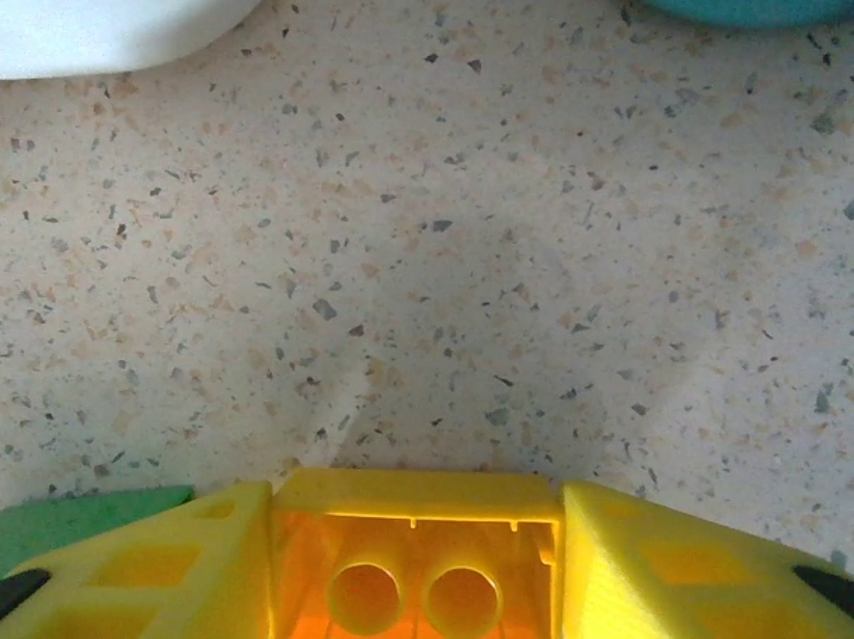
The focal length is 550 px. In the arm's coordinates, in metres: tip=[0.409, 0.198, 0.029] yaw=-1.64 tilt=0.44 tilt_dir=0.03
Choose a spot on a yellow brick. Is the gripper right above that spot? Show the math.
Yellow brick: at (417, 499)
Spot straight below the gripper: (415, 512)
Offset right in the picture ≈ 0.001 m
Offset up in the picture ≈ 0.003 m
Picture right, in the arm's axes = (cos(yaw), sin(yaw)) = (cos(-1.64), sin(-1.64)) = (-0.069, -0.998)
Picture up, in the arm's axes = (-sin(yaw), cos(yaw)) = (0.998, -0.069)
Move = offset right × picture right + offset up × picture up = 0.001 × (-0.069, -0.998) + 0.003 × (0.998, -0.069) = (0.003, -0.001) m
Goal = tip + move = (0.409, 0.198) + (0.003, -0.001) = (0.412, 0.197) m
Distance to move = √(0.003² + (-0.001)²) = 0.003 m
Lined up (within 0.02 m)? 0.003 < 0.02, so yes
